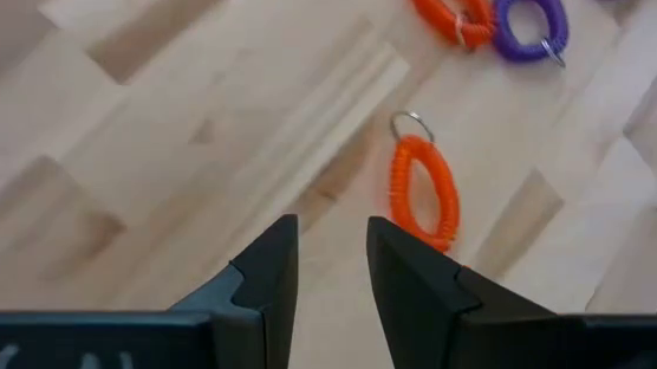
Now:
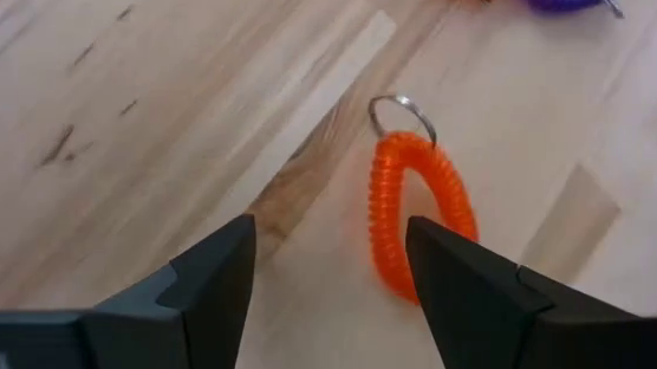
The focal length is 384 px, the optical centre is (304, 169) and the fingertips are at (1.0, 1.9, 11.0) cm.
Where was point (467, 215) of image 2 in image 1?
[453, 194]
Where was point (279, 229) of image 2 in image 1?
[331, 195]
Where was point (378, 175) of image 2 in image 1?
[396, 163]
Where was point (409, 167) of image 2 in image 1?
[416, 159]
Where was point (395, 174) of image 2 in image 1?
[407, 163]
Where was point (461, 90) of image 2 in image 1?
[453, 110]
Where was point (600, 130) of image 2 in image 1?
[550, 145]
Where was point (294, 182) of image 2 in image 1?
[342, 164]
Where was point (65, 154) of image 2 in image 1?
[206, 136]
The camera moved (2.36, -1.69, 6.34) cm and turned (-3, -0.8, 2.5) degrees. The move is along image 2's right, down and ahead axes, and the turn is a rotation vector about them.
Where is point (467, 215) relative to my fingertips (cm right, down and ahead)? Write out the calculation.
Same point in image 1: (453, 194)
Lens distortion: small
With the camera's turn undone = (453, 194) rotated by (3, 0.8, -2.5) degrees = (459, 167)
Disparity in y = 167 − 215 = -48 px
Pixels from centre = 167 − 169 = -2 px
Depth = (focal length × move down − pixels from centre × move ahead) ÷ disparity = (384 × (-1.69) − (-2) × 6.34) ÷ (-48) = (-648.96 − (-12.68)) ÷ (-48) = -636.28 ÷ (-48) = 13.3 cm
Right of the camera = (x − centre x) × depth ÷ focal length = (467 − 304) × 13.3 ÷ 384 = 5.6 cm
Down from the camera = (y − centre y) × depth ÷ focal length = (215 − 169) × 13.3 ÷ 384 = 1.6 cm
Offset = (right, down, depth) − fingertips = (5.6, 1.6, 13.3) − (1.0, 1.9, 11.0) = (4.6, -0.3, 2.3) cm
Is that point where the fingertips would close? no
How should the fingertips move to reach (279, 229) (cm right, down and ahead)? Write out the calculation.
Same point in image 1: (331, 195)
Lens distortion: small
With the camera's turn undone = (331, 195) rotated by (3, 0.8, -2.5) degrees = (337, 174)
Disparity in x = 337 − 279 = 58 px
Pixels from centre = 337 − 304 = 33 px
Depth = (focal length × move right − pixels from centre × move ahead) ÷ disparity = (384 × 2.36 − 33 × 6.34) ÷ 58 = (906.24 − 209.22) ÷ 58 = 697.02 ÷ 58 = 12.0 cm
Right of the camera = (x − centre x) × depth ÷ focal length = (279 − 304) × 12.0 ÷ 384 = -0.8 cm
Down from the camera = (y − centre y) × depth ÷ focal length = (229 − 169) × 12.0 ÷ 384 = 1.9 cm
Offset = (right, down, depth) − fingertips = (-0.8, 1.9, 12.0) − (1.0, 1.9, 11.0) = (-1.8, 0.0, 1.0) cm
Is that point where the fingertips would close? maybe
